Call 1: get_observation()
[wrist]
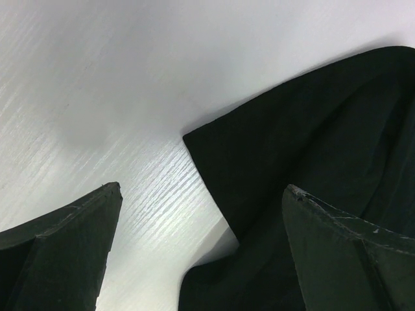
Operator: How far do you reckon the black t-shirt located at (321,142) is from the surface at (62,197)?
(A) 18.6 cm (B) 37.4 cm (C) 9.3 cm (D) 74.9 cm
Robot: (A)
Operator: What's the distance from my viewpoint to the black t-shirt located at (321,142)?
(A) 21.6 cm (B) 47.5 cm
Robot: (A)
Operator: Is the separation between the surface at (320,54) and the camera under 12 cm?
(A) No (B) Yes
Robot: (A)
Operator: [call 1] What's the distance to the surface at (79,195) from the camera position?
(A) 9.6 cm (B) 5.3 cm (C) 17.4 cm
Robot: (C)
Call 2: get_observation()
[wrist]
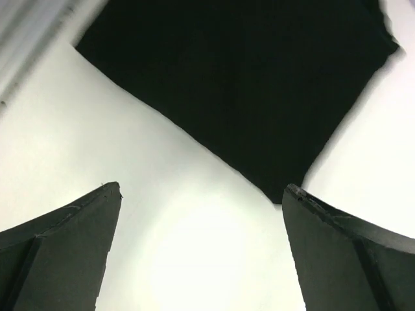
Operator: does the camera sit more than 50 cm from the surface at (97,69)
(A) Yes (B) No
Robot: (B)
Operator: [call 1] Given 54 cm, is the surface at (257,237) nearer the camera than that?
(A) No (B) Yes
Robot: (B)
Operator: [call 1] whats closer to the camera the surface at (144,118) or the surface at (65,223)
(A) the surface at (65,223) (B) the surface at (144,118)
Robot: (A)
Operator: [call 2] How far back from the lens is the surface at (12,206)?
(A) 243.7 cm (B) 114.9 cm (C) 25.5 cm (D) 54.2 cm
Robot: (C)
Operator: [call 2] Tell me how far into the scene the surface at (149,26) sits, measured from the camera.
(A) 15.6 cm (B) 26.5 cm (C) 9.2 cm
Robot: (B)
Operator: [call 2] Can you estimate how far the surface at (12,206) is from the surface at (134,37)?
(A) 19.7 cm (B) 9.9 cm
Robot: (A)
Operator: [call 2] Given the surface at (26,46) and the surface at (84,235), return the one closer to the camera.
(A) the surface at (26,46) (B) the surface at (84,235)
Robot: (B)
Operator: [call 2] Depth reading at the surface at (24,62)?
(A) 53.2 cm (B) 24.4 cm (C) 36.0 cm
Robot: (B)
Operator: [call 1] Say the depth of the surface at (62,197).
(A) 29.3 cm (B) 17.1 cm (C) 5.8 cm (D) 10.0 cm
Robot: (B)
